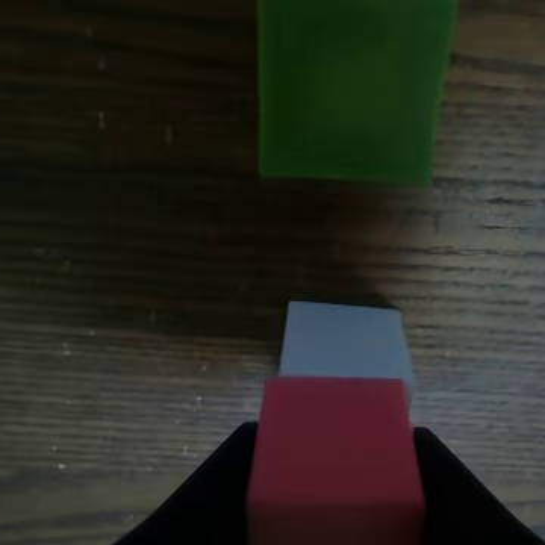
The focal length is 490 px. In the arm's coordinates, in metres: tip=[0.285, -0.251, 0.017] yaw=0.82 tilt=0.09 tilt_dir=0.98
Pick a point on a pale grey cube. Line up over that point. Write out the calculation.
Pale grey cube: pixel (342, 341)
Going straight down, the gripper lands at: (327, 368)
Gap right in the image ≈ 0.003 m
Gap up in the image ≈ 0.017 m
Image right, in the arm's axes = (cos(yaw), sin(yaw)) = (cos(0.82), sin(0.82)) = (0.682, 0.731)
Image up, in the arm's axes = (-sin(yaw), cos(yaw)) = (-0.731, 0.682)
Move = gap right × image right + gap up × image up = 0.003 × (0.682, 0.731) + 0.017 × (-0.731, 0.682) = (-0.010, 0.014) m
Goal = tip + move = (0.285, -0.251) + (-0.010, 0.014) = (0.275, -0.237) m
Distance to move = √((-0.010)² + 0.014²) = 0.017 m
Lined up before the move (within 0.02 m)? 0.017 < 0.02, so yes
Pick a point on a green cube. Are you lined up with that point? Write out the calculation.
Green cube: pixel (355, 82)
Going straight down, the gripper lands at: (327, 368)
Gap right in the image ≈ 0.004 m
Gap up in the image ≈ 0.069 m
Image right, in the arm's axes = (cos(yaw), sin(yaw)) = (cos(0.82), sin(0.82)) = (0.682, 0.731)
Image up, in the arm's axes = (-sin(yaw), cos(yaw)) = (-0.731, 0.682)
Move = gap right × image right + gap up × image up = 0.004 × (0.682, 0.731) + 0.069 × (-0.731, 0.682) = (-0.048, 0.050) m
Goal = tip + move = (0.285, -0.251) + (-0.048, 0.050) = (0.237, -0.201) m
Distance to move = √((-0.048)² + 0.050²) = 0.069 m
Lined up (within 0.02 m)? 0.069 ≥ 0.02, so no
